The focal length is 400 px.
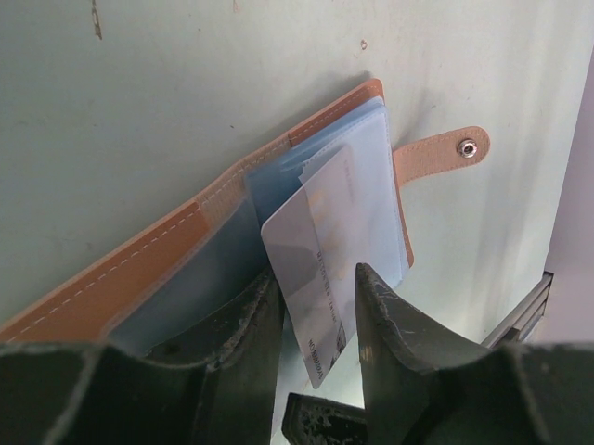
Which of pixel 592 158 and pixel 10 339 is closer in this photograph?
pixel 10 339

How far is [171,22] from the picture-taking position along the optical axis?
10.6 cm

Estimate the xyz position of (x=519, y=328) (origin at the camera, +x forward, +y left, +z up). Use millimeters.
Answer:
(520, -302, -144)

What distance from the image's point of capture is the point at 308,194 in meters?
0.135

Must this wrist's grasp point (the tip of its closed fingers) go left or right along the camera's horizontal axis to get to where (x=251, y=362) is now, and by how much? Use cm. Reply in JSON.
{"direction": "left", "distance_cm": 1.7}

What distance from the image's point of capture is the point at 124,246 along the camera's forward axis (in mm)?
110

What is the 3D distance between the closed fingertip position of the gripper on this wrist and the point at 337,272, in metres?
0.011

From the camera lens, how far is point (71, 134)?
9.5 cm

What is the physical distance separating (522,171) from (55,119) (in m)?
0.401

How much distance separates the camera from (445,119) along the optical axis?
0.232 m

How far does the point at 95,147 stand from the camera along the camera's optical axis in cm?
10.0

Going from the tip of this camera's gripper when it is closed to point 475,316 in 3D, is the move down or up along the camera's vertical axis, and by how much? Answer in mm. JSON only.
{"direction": "down", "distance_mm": 72}

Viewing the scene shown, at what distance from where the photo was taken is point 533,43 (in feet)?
1.052

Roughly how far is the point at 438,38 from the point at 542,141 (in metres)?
0.280

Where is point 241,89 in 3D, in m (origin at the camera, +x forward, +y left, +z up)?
(0.126, 0.017, 0.042)

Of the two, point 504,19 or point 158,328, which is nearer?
point 158,328

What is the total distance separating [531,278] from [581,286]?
0.170m

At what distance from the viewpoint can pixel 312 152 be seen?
143 mm

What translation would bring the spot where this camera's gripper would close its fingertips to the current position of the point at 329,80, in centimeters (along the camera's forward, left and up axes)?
(0.5, -0.5, 7.3)

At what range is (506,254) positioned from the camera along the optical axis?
40.2 cm

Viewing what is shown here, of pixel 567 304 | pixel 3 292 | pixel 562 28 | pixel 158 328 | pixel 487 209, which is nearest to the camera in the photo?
pixel 3 292

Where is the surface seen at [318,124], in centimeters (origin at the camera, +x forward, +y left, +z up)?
(15.2, -0.9, 3.7)

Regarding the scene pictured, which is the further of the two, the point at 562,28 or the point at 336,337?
the point at 562,28

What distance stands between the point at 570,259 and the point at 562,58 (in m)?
0.363

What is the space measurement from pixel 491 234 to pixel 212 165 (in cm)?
30.5

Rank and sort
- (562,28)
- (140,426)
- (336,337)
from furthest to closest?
1. (562,28)
2. (336,337)
3. (140,426)

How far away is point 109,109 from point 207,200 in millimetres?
38
